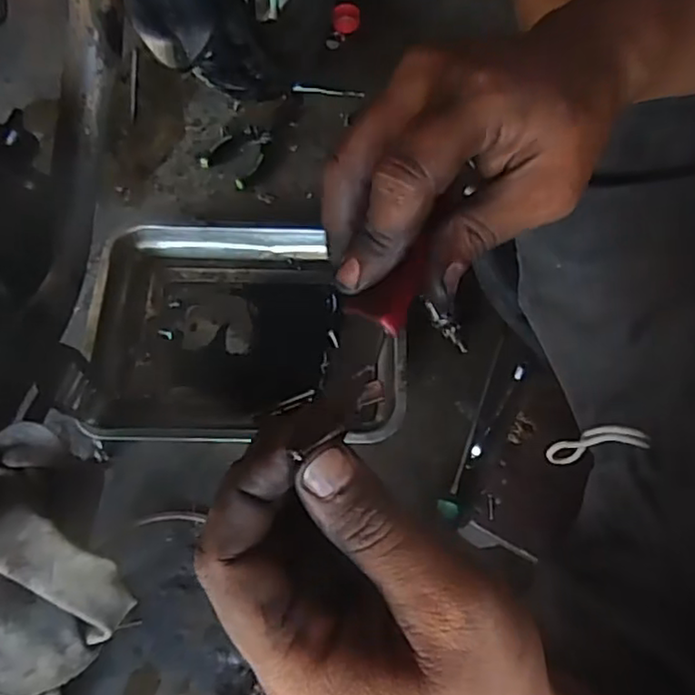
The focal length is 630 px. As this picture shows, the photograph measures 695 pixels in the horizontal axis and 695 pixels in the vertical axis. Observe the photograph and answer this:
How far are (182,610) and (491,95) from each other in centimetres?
59.5

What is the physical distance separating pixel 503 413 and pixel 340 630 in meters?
0.551

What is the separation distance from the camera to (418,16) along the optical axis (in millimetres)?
924

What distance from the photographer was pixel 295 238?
76.1cm

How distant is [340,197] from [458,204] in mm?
44

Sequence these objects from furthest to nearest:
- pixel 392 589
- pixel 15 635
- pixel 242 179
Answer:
pixel 242 179
pixel 15 635
pixel 392 589

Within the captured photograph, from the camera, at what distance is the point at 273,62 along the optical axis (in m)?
0.674

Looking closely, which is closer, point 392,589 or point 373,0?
point 392,589

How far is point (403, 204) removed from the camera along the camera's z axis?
0.646 ft

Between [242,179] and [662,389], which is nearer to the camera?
[662,389]

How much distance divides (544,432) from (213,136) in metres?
0.578

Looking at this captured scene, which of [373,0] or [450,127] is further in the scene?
[373,0]

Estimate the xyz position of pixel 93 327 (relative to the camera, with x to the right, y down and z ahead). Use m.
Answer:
(-0.288, -0.025, 0.738)

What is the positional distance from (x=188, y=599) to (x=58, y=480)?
304 mm

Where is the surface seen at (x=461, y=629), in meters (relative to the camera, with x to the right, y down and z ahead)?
(0.031, 0.076, 0.174)

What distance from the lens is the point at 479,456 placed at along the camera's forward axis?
0.675 meters

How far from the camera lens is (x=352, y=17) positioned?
2.961 feet

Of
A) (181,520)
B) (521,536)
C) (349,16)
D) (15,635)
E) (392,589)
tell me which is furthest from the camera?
(349,16)

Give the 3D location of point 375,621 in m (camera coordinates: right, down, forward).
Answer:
(0.008, 0.076, 0.180)

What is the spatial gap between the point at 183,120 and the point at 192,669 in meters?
0.658

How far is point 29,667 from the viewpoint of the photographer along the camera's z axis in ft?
1.147

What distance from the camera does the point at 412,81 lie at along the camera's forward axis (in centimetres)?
21.6

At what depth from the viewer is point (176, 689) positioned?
2.021 feet
